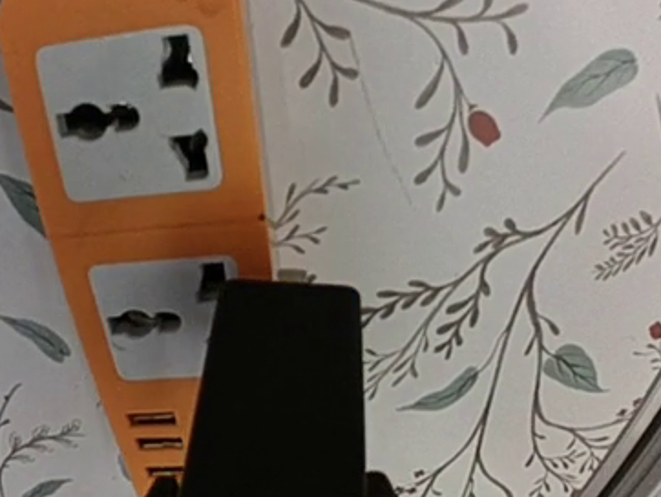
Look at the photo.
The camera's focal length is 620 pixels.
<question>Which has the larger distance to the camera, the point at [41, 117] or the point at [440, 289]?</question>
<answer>point at [440, 289]</answer>
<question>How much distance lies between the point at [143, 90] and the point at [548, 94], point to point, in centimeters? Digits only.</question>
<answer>10.0</answer>
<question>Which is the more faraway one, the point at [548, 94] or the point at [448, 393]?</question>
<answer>point at [448, 393]</answer>
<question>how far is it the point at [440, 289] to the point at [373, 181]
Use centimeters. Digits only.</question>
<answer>4.0</answer>
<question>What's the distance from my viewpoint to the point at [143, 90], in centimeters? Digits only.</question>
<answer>11.3</answer>
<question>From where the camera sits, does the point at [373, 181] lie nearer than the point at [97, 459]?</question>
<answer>yes</answer>
